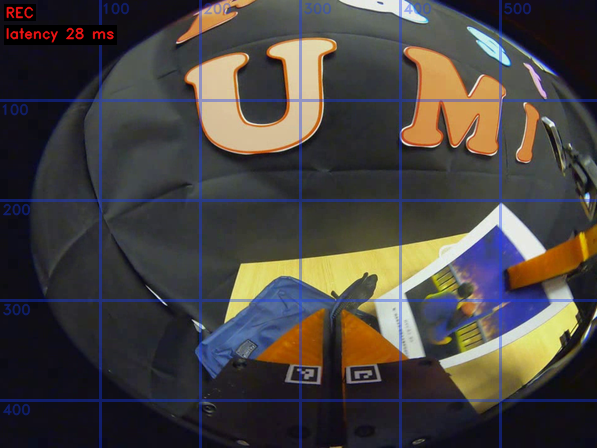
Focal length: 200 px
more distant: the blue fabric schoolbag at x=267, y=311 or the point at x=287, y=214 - The point at x=287, y=214
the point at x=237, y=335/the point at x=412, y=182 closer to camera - The point at x=237, y=335
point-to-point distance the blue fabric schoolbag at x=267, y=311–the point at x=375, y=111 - 51.7 cm
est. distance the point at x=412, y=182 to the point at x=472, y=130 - 25.4 cm
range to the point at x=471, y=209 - 49.3 cm
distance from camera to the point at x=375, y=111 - 32.7 cm
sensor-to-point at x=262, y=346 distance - 29.8 cm
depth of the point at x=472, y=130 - 30.7 cm
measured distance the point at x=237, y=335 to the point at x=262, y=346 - 5.4 cm
